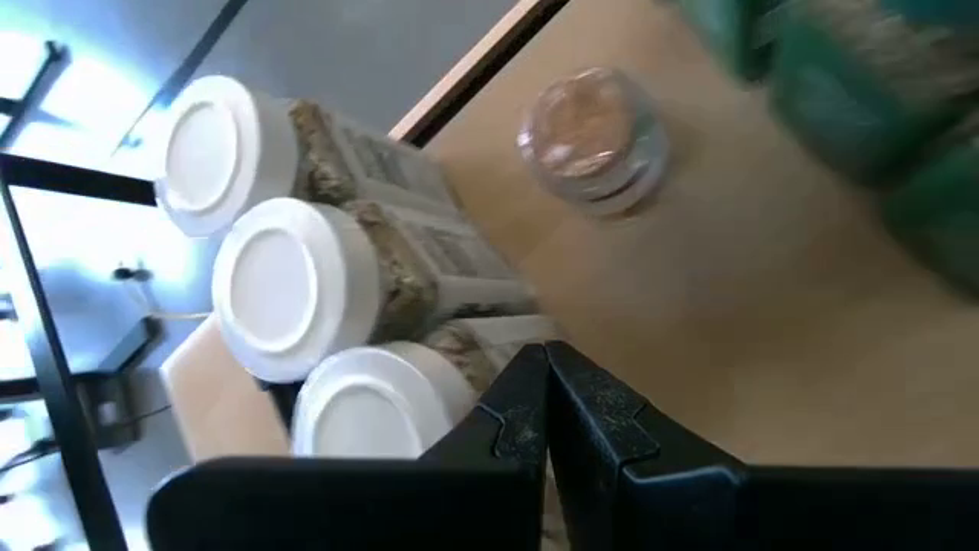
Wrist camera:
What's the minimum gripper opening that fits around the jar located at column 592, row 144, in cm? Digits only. 4.5
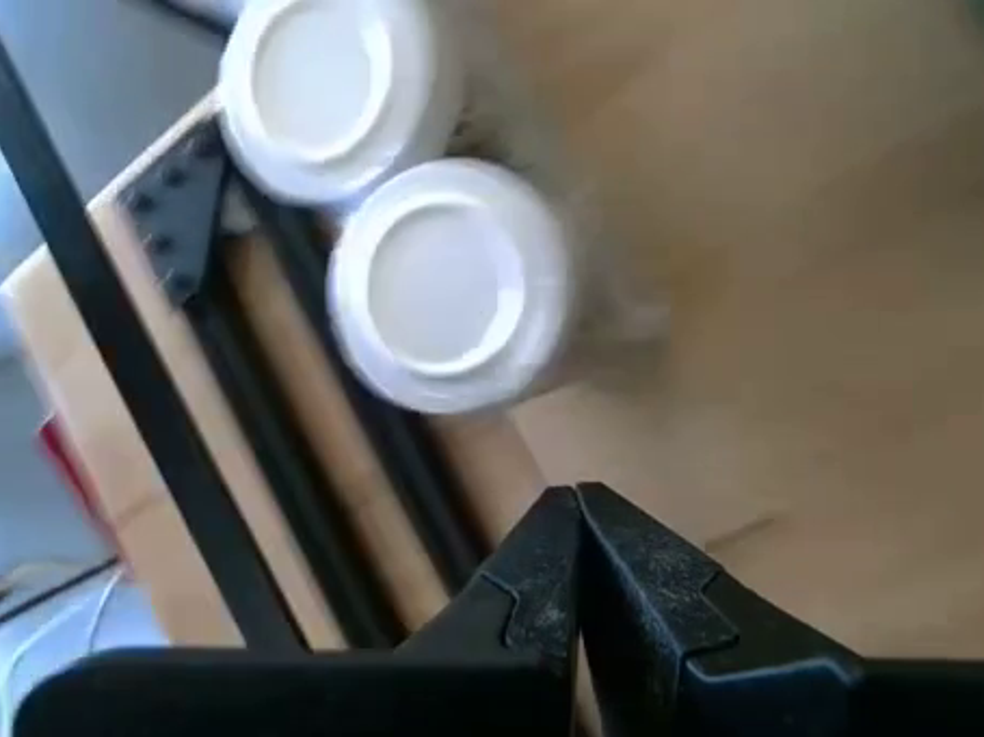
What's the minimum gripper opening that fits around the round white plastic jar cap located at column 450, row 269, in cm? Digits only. 4.5
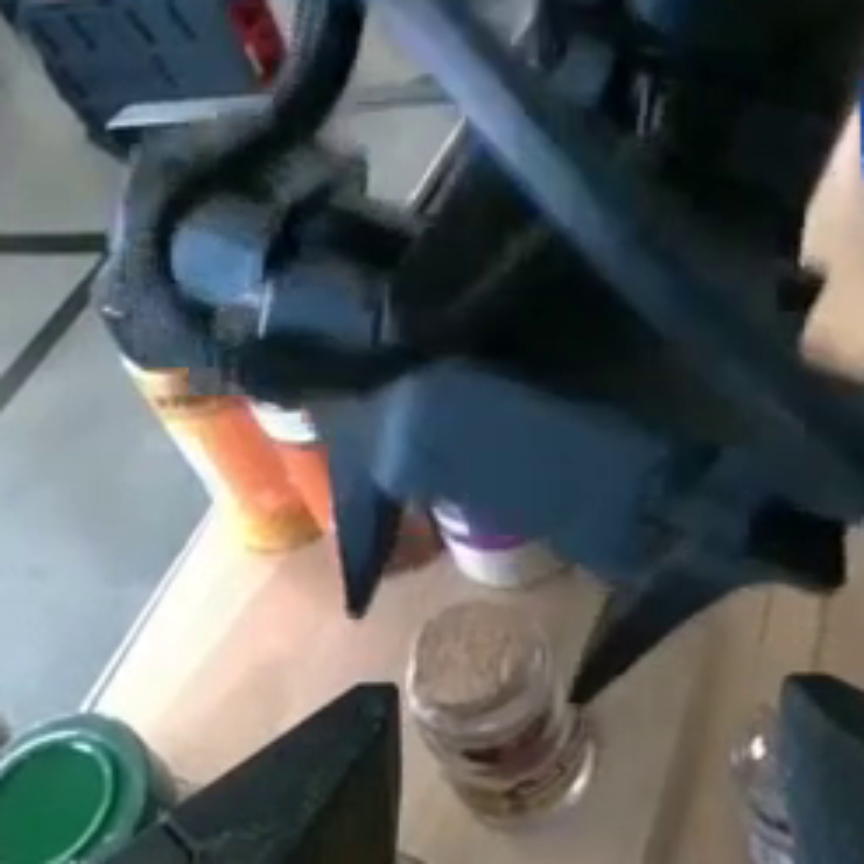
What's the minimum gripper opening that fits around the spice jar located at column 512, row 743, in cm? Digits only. 3.5
